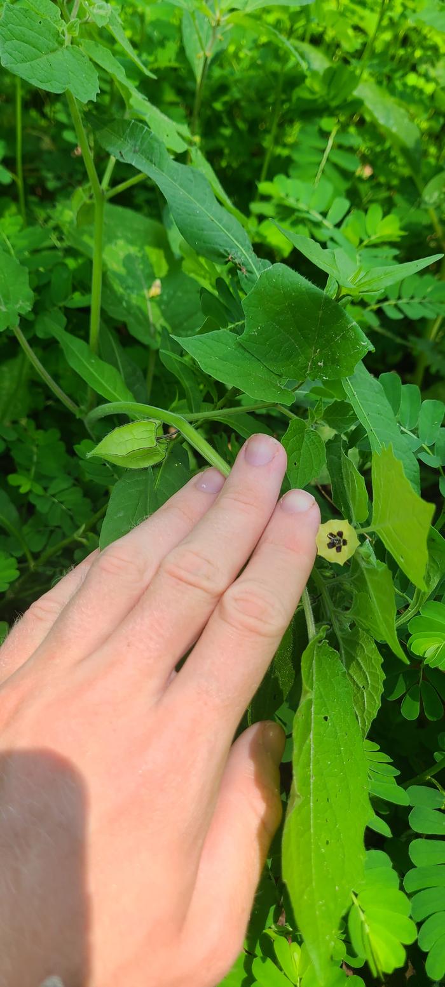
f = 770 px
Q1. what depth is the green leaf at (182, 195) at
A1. ~25.3cm

